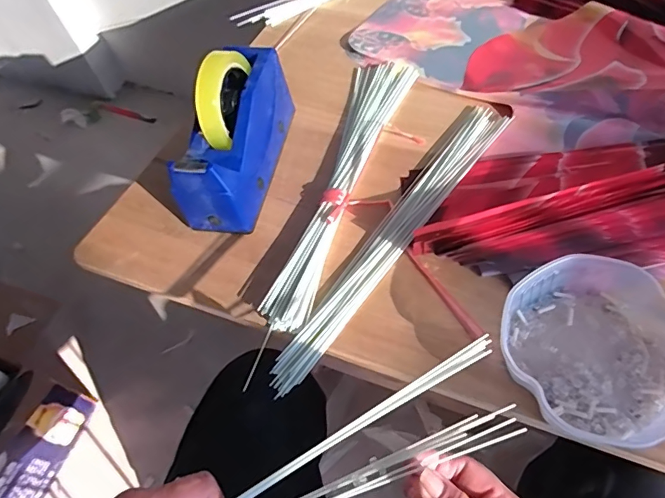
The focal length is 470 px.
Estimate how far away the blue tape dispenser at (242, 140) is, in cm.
50.8
